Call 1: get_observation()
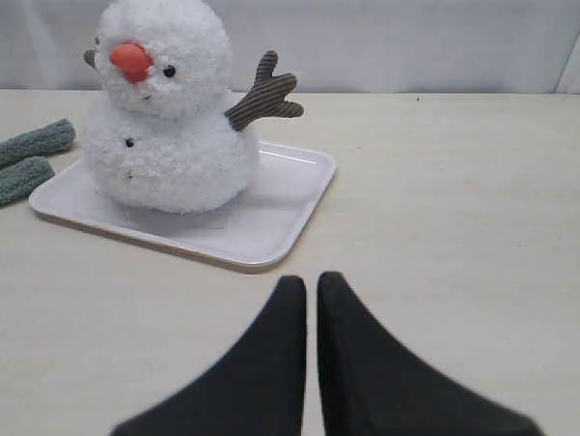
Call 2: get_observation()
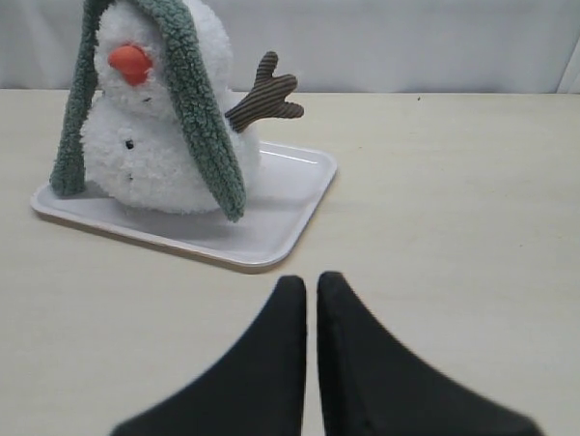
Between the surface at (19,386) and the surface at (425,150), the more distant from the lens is the surface at (425,150).
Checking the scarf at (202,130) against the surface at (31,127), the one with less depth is the scarf at (202,130).
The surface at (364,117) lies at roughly 62 cm from the camera.
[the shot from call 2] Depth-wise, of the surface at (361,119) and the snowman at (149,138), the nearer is the snowman at (149,138).
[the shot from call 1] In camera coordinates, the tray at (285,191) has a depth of 48 cm.
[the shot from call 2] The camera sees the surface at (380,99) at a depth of 67 cm.
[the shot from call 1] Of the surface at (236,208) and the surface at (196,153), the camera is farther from the surface at (236,208).
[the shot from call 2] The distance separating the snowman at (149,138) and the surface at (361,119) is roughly 32 cm.
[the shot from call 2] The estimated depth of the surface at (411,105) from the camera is 65 cm.
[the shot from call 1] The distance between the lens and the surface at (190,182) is 39 cm.
